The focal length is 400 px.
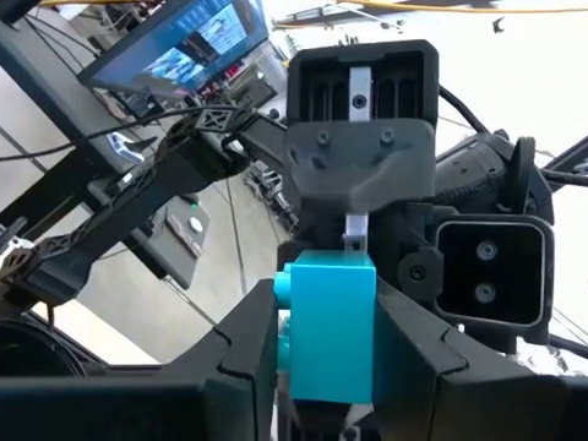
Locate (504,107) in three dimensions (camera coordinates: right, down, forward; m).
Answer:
(1.639, -0.886, 3.136)

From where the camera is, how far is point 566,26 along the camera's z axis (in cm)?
285.7

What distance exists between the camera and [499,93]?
316.1cm

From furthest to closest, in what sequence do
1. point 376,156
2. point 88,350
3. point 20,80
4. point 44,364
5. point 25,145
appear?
point 25,145 > point 20,80 > point 88,350 > point 44,364 > point 376,156

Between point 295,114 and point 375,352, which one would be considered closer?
point 375,352

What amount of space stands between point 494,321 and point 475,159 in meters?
0.109

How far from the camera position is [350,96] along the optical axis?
0.540 ft

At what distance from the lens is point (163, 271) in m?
1.006

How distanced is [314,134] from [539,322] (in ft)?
0.395

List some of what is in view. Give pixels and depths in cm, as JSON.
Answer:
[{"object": "teal plastic block", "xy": [328, 325], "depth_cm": 9.0}]

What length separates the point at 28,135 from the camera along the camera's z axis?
250.8 cm

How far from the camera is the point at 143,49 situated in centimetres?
78.5

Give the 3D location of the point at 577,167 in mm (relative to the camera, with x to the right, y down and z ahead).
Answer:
(421, -79, 597)

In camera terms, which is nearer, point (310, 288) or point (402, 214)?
point (310, 288)

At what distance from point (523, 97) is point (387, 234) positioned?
3.447 metres

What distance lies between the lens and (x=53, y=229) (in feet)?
3.236

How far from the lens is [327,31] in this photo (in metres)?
4.055

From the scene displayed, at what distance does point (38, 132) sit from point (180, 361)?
10.285ft
